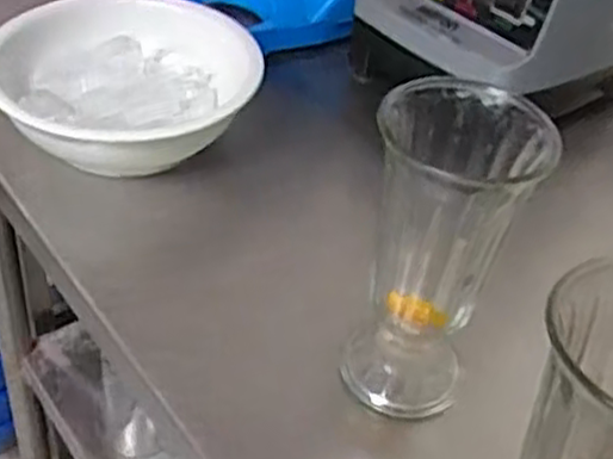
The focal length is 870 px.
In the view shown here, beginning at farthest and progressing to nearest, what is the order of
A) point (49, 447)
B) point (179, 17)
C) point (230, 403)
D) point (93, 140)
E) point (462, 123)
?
point (49, 447), point (179, 17), point (93, 140), point (230, 403), point (462, 123)

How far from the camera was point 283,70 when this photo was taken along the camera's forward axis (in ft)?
2.67

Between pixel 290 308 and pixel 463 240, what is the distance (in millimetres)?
153

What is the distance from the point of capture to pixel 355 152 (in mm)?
730

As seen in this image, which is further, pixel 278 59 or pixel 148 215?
pixel 278 59

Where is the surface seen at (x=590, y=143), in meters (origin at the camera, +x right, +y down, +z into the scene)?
(0.261, -0.079, 0.807)

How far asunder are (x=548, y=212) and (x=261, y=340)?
14.88 inches

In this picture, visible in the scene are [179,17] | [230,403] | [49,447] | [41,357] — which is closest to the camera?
[230,403]

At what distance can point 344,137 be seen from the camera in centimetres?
75.2

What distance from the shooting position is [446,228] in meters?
0.43

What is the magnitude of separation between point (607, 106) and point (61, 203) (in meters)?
0.51

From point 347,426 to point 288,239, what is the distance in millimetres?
155

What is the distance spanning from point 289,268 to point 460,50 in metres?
0.26

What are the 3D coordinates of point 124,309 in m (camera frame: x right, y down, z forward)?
(-0.121, 0.053, 0.576)

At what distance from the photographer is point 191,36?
29.55 inches

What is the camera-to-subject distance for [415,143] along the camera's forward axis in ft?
1.45

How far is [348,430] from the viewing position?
0.51 m

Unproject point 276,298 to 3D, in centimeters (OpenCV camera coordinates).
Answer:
(-2.0, 4.4, 56.0)

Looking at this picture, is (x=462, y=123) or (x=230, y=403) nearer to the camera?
(x=462, y=123)

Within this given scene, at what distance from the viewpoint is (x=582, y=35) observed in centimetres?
73.5

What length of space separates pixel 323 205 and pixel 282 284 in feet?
0.31

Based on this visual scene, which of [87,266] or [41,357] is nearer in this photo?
[87,266]

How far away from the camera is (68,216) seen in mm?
642
